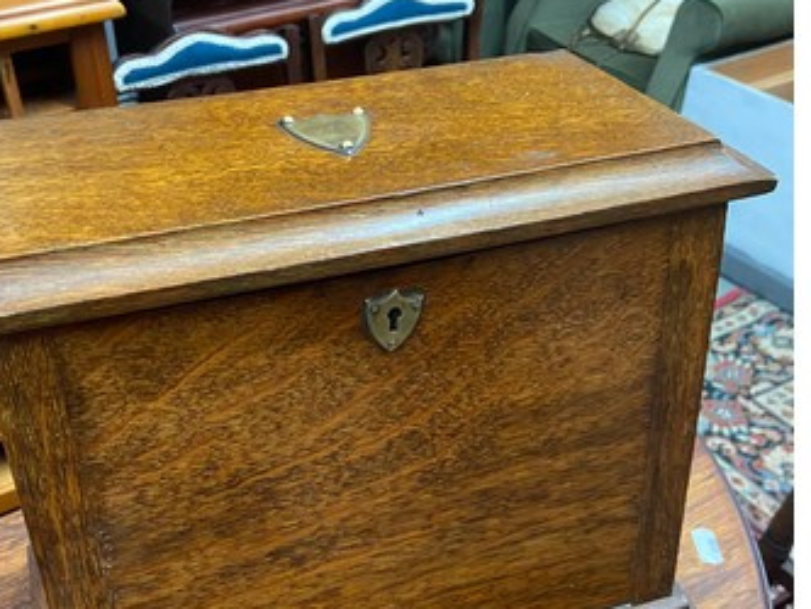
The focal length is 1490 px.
Report the point-to-point distance between the oak box at column 334, row 412 and the hinged lid at column 298, row 193.
A. 170 mm
B. 107 mm
B
